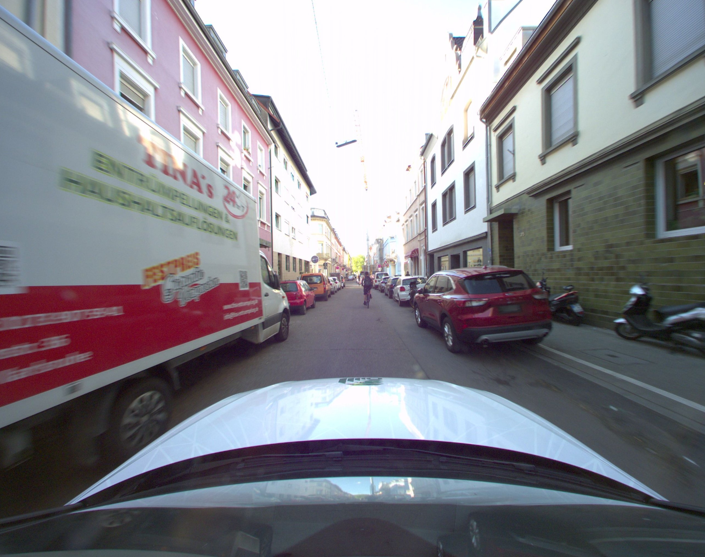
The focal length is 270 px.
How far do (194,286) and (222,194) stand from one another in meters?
1.51

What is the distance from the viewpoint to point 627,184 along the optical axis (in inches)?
215

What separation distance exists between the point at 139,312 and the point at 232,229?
6.89ft

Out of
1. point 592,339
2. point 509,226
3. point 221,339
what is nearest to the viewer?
point 221,339

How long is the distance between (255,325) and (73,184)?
3.16 m

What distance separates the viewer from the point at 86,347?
6.21ft

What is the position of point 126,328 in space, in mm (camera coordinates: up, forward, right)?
(-405, 2222, -1839)

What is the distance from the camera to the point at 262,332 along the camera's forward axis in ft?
17.7

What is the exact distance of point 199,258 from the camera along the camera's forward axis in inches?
128

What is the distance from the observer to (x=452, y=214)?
53.7 feet

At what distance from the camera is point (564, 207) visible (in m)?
7.92

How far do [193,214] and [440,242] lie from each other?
57.0 feet

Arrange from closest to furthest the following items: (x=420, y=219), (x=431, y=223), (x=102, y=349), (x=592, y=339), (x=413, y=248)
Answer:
(x=102, y=349) → (x=592, y=339) → (x=431, y=223) → (x=420, y=219) → (x=413, y=248)

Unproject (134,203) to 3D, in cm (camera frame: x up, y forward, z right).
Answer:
(65, 239, -192)

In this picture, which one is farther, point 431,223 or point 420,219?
point 420,219

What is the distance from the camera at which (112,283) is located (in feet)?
6.98

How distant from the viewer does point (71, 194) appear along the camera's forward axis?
187cm

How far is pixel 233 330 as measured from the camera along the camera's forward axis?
3.93 meters

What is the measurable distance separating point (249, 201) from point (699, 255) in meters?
7.72

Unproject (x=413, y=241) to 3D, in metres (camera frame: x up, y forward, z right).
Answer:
(3.84, 27.72, 6.37)

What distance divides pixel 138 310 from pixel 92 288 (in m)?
0.42

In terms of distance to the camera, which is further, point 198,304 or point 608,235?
point 608,235

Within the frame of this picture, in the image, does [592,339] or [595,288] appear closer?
[592,339]
